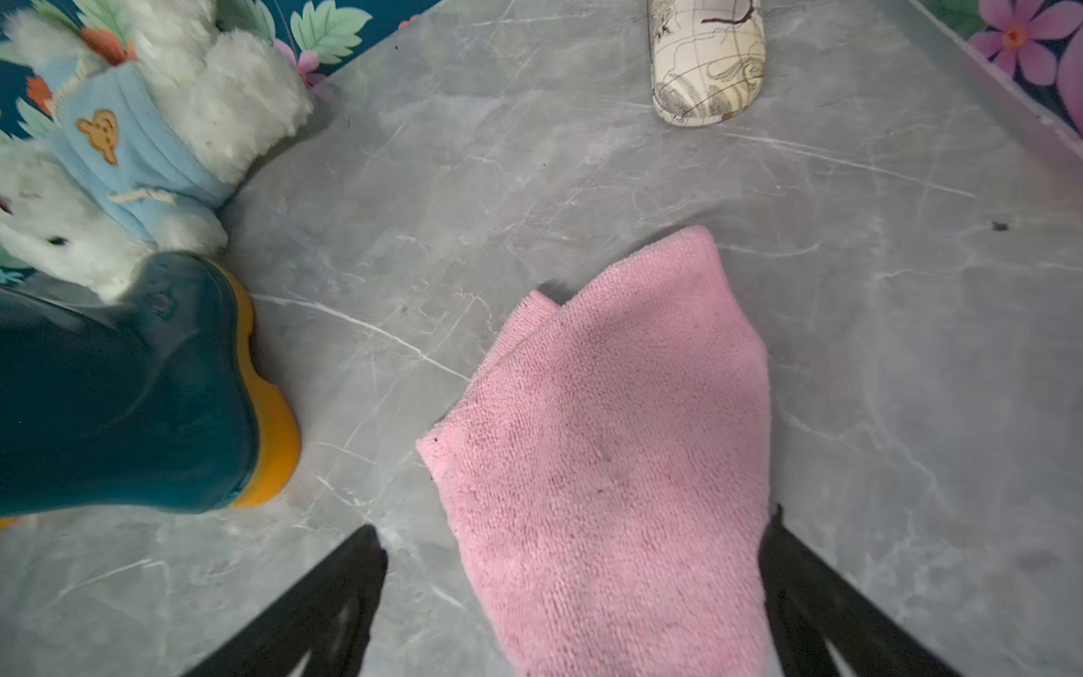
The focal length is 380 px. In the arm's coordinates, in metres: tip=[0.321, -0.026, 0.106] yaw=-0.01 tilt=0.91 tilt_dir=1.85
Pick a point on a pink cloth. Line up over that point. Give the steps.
Pink cloth: at (595, 457)
Where the gripper would land: (617, 528)
Offset right in the picture ≈ -0.007 m
Offset up in the picture ≈ 0.026 m
Picture right, in the arm's axes = (cos(yaw), sin(yaw)) = (cos(-0.01), sin(-0.01)) = (1.000, -0.010)
Picture up, in the arm's axes = (-sin(yaw), cos(yaw)) = (0.010, 1.000)
Move = offset right × picture right + offset up × picture up = -0.007 × (1.000, -0.010) + 0.026 × (0.010, 1.000) = (-0.007, 0.026) m
Goal = tip + move = (0.321, -0.026) + (-0.007, 0.026) = (0.314, 0.000) m
Distance to move = √((-0.007)² + 0.026²) = 0.027 m
Lined up already (within 0.02 m)? 0.027 ≥ 0.02, so no
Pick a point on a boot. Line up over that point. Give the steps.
Boot: at (144, 417)
Where the gripper would land: (617, 528)
Offset right in the picture ≈ -0.240 m
Offset up in the picture ≈ 0.046 m
Picture right, in the arm's axes = (cos(yaw), sin(yaw)) = (cos(-0.01), sin(-0.01)) = (1.000, -0.010)
Picture up, in the arm's axes = (-sin(yaw), cos(yaw)) = (0.010, 1.000)
Move = offset right × picture right + offset up × picture up = -0.240 × (1.000, -0.010) + 0.046 × (0.010, 1.000) = (-0.240, 0.048) m
Goal = tip + move = (0.321, -0.026) + (-0.240, 0.048) = (0.081, 0.022) m
Distance to move = √((-0.240)² + 0.048²) = 0.245 m
Lined up already (within 0.02 m)? 0.245 ≥ 0.02, so no
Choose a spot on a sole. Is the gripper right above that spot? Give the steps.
Sole: at (276, 424)
Where the gripper would land: (617, 528)
Offset right in the picture ≈ -0.224 m
Offset up in the picture ≈ 0.051 m
Picture right, in the arm's axes = (cos(yaw), sin(yaw)) = (cos(-0.01), sin(-0.01)) = (1.000, -0.010)
Picture up, in the arm's axes = (-sin(yaw), cos(yaw)) = (0.010, 1.000)
Move = offset right × picture right + offset up × picture up = -0.224 × (1.000, -0.010) + 0.051 × (0.010, 1.000) = (-0.223, 0.053) m
Goal = tip + move = (0.321, -0.026) + (-0.223, 0.053) = (0.098, 0.027) m
Distance to move = √((-0.223)² + 0.053²) = 0.229 m
Lined up (within 0.02 m)? 0.229 ≥ 0.02, so no
